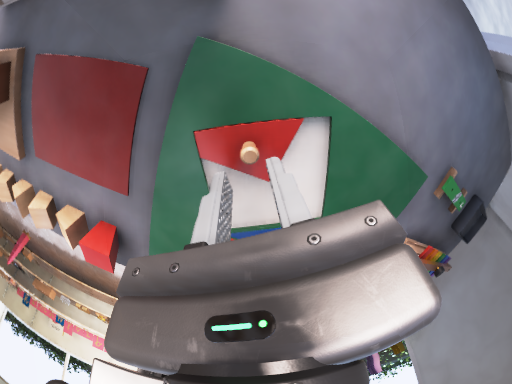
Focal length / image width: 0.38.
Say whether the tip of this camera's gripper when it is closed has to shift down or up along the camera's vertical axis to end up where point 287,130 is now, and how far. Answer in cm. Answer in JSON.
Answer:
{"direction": "up", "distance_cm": 3.9}

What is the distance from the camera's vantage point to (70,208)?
0.668 feet

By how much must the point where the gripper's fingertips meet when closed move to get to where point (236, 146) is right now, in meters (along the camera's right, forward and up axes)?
(-0.011, 0.011, 0.026)

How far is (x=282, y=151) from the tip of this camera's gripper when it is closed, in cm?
4.1

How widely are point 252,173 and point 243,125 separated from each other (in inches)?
1.83

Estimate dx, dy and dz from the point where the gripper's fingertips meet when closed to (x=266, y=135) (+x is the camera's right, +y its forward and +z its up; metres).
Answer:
(0.015, 0.007, 0.035)

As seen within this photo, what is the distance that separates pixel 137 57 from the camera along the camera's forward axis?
0.402ft

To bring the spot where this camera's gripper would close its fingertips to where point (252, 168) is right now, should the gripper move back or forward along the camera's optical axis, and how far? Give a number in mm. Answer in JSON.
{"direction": "forward", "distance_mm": 25}

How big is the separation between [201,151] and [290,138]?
0.257ft

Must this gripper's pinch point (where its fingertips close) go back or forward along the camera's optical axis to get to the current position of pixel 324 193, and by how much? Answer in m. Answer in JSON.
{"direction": "forward", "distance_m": 0.052}

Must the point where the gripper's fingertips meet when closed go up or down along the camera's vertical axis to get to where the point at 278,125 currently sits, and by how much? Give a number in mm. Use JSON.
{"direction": "up", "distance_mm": 42}

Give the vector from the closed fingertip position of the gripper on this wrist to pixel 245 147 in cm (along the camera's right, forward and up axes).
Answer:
(-0.2, -0.5, 2.1)

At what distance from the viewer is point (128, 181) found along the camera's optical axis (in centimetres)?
19.1

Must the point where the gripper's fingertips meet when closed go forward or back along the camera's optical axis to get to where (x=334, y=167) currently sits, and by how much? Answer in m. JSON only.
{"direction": "forward", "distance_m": 0.030}

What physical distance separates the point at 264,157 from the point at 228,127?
0.137 ft

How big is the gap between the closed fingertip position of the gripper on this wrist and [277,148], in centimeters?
3.8

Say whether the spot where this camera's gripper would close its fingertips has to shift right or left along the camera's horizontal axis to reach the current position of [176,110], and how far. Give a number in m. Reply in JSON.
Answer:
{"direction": "left", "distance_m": 0.060}

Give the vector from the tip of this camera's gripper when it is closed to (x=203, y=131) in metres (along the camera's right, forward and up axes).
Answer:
(-0.038, 0.002, 0.038)

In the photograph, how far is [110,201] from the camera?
8.18 inches

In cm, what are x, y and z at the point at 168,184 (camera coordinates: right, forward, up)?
(-8.8, 18.1, 0.8)
